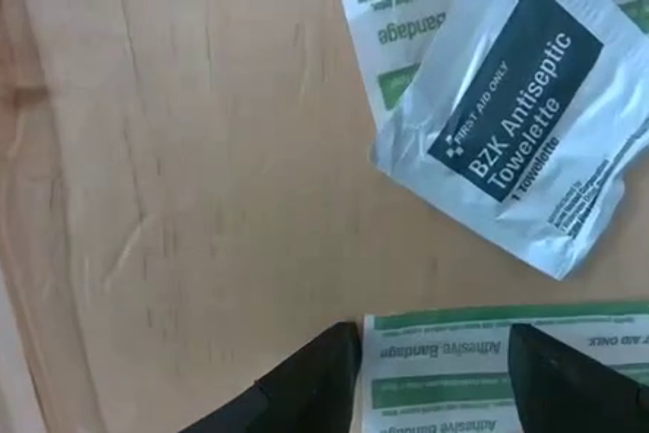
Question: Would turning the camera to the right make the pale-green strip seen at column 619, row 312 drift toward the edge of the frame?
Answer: no

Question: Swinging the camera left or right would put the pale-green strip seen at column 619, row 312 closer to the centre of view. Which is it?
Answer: right

